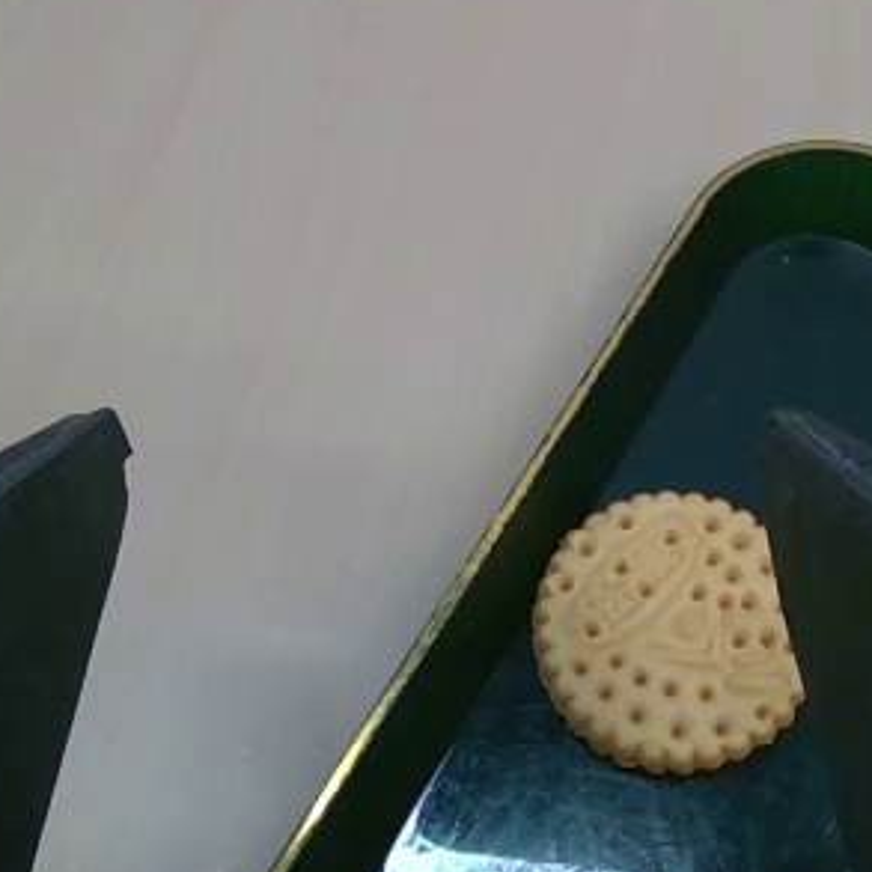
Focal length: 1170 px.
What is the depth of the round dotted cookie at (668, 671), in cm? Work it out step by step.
Actual span ≈ 4.7 cm
Endpoints: (629, 499), (691, 771)
Span in pixels = √((691 - 629)² + (771 - 499)²) = 279 px
Distance = focal length × actual span / span in pixels = 1170 × 4.7 / 279 = 19.7 cm
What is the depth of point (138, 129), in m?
0.282
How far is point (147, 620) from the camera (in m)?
0.218
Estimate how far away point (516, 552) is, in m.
0.205
